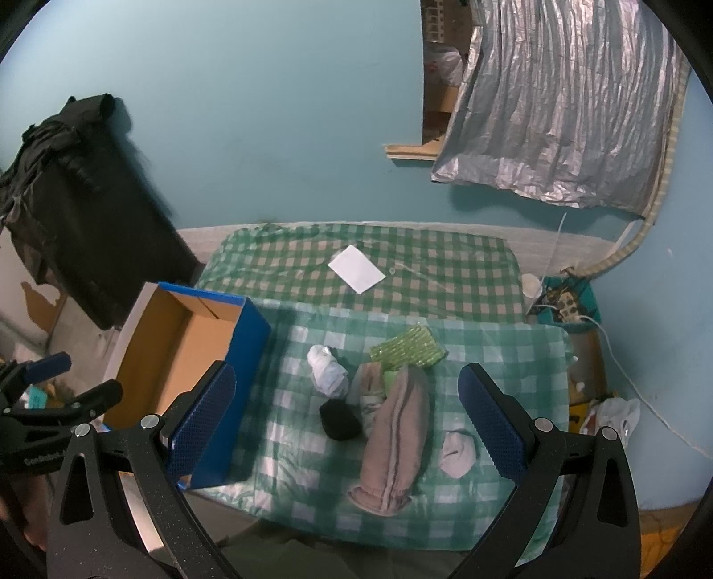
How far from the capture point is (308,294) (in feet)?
3.078

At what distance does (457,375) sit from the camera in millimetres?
404

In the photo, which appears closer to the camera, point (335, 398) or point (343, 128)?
point (335, 398)

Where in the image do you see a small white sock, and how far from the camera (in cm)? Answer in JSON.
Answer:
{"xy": [457, 454], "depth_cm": 29.7}

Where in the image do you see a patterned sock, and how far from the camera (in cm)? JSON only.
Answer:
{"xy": [371, 391], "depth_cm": 37.0}

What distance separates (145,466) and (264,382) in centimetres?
41.4

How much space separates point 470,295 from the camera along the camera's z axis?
849 mm

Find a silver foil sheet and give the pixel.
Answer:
(566, 98)

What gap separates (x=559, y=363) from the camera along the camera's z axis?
36.8 cm

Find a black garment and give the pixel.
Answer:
(76,201)

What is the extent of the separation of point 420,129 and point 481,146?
0.594ft

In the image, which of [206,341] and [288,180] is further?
[288,180]

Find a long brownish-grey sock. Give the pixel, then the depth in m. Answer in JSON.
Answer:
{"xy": [397, 434], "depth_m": 0.299}

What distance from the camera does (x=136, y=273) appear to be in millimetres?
912

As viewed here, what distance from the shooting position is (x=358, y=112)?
64.1 cm

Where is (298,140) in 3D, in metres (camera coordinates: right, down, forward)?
(-0.144, -0.448, 0.737)

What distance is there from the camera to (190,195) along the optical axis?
3.141 feet

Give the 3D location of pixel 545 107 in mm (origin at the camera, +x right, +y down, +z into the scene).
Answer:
(517, -469, 450)

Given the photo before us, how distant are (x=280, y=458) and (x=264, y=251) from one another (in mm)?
845

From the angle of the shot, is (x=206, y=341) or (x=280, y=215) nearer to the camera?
(x=206, y=341)

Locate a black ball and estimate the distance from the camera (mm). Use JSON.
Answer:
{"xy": [340, 420], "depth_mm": 349}

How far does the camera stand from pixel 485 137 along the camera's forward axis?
0.600m

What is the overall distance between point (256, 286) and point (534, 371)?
2.940ft
